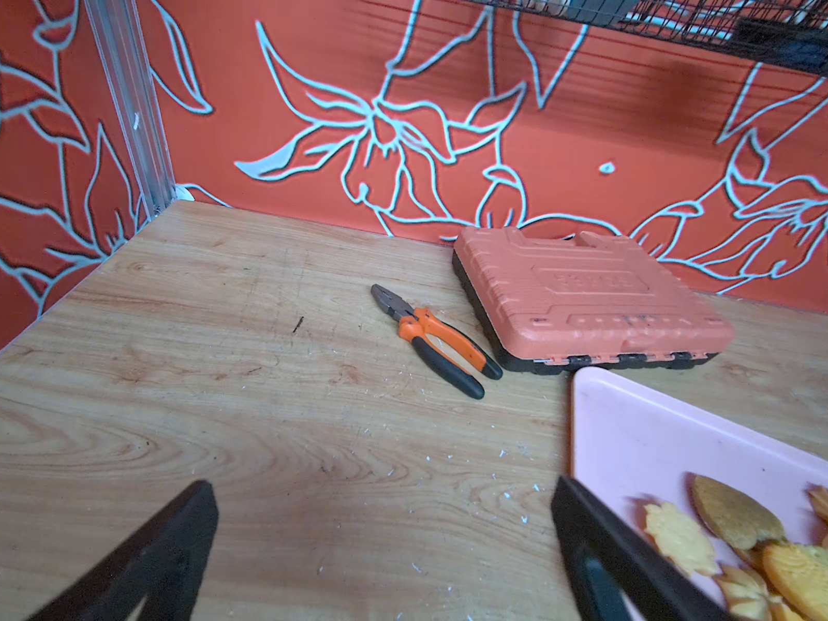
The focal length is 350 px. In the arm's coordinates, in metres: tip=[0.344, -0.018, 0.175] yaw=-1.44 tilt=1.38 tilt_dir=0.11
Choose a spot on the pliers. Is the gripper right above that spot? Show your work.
Pliers: pixel (417, 322)
Going straight down, the gripper lands: below the image
Gap right in the image ≈ 0.060 m
Gap up in the image ≈ 0.235 m
Image right, in the arm's axes = (cos(yaw), sin(yaw)) = (cos(-1.44), sin(-1.44)) = (0.130, -0.991)
Image up, in the arm's axes = (-sin(yaw), cos(yaw)) = (0.991, 0.130)
Move = gap right · image right + gap up · image up = 0.060 · (0.130, -0.991) + 0.235 · (0.991, 0.130) = (0.241, -0.029) m
Target = tip + move = (0.344, -0.018) + (0.241, -0.029) = (0.585, -0.047) m
Distance to move = √(0.241² + (-0.029)²) = 0.243 m
Lined up (within 0.02 m)? 0.243 ≥ 0.02, so no
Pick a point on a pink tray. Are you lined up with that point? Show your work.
Pink tray: pixel (645, 438)
Going straight down, the gripper lands: below the image
Gap right in the image ≈ 0.267 m
Gap up in the image ≈ 0.135 m
Image right, in the arm's axes = (cos(yaw), sin(yaw)) = (cos(-1.44), sin(-1.44)) = (0.130, -0.991)
Image up, in the arm's axes = (-sin(yaw), cos(yaw)) = (0.991, 0.130)
Move = gap right · image right + gap up · image up = 0.267 · (0.130, -0.991) + 0.135 · (0.991, 0.130) = (0.168, -0.247) m
Target = tip + move = (0.344, -0.018) + (0.168, -0.247) = (0.512, -0.265) m
Distance to move = √(0.168² + (-0.247)²) = 0.299 m
Lined up (within 0.02 m)? 0.299 ≥ 0.02, so no
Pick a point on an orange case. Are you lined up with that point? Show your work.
Orange case: pixel (576, 302)
Going straight down, the gripper lands: below the image
Gap right in the image ≈ 0.219 m
Gap up in the image ≈ 0.240 m
Image right, in the arm's axes = (cos(yaw), sin(yaw)) = (cos(-1.44), sin(-1.44)) = (0.130, -0.991)
Image up, in the arm's axes = (-sin(yaw), cos(yaw)) = (0.991, 0.130)
Move = gap right · image right + gap up · image up = 0.219 · (0.130, -0.991) + 0.240 · (0.991, 0.130) = (0.266, -0.186) m
Target = tip + move = (0.344, -0.018) + (0.266, -0.186) = (0.610, -0.204) m
Distance to move = √(0.266² + (-0.186)²) = 0.325 m
Lined up (within 0.02 m)? 0.325 ≥ 0.02, so no
